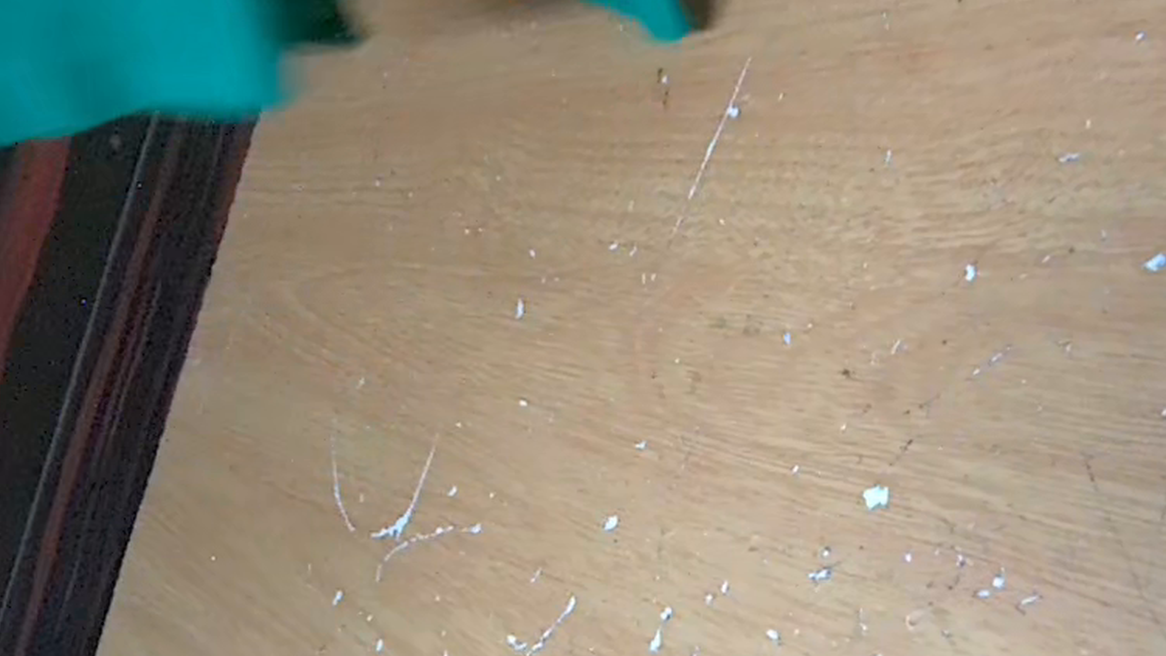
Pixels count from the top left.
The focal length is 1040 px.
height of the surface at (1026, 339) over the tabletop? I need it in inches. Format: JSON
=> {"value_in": 0.0}
